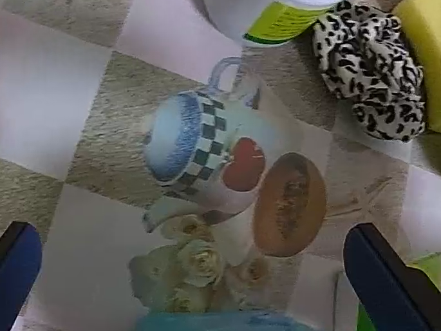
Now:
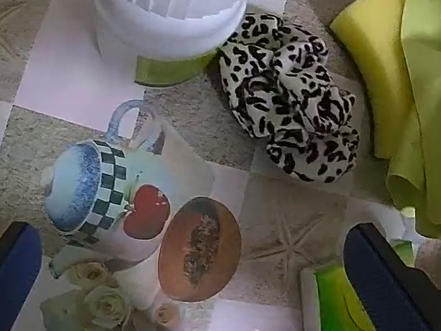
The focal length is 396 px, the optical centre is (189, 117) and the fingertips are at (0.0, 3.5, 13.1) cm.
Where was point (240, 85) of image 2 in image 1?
[332, 49]
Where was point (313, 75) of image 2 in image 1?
[394, 45]
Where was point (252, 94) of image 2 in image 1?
[344, 57]
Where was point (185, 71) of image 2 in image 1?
[295, 28]
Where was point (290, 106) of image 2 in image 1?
[376, 68]
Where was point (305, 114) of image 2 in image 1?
[392, 75]
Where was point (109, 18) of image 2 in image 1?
out of view
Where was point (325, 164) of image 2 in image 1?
[402, 124]
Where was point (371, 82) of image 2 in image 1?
[425, 63]
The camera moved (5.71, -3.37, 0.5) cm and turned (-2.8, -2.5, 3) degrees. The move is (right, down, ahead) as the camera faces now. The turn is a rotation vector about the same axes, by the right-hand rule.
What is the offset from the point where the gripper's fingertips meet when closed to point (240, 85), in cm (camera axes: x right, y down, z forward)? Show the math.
Match in image 1: (332, 49)
Lens distortion: too large to triangulate
Depth: about 18.4 cm
Right of the camera = (x - centre x) * depth / focal length = (240 - 189) * 18.4 / 396 = 2.4 cm
Down from the camera = (y - centre y) * depth / focal length = (85 - 117) * 18.4 / 396 = -1.5 cm
From the fingertips = (right, down, depth) - fingertips = (2.4, -1.5, 18.4) - (0.0, 3.5, 13.1) = (2.4, -5.0, 5.3) cm
Between the fingers? no
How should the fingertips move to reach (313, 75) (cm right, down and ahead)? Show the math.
Match in image 1: (394, 45)
Lens distortion: too large to triangulate
Depth: about 17.3 cm
Right of the camera: about 5.6 cm
Down from the camera: about -1.9 cm
From the fingertips = (right, down, depth) - fingertips = (5.6, -1.9, 17.3) - (0.0, 3.5, 13.1) = (5.6, -5.4, 4.2) cm
Between the fingers? no
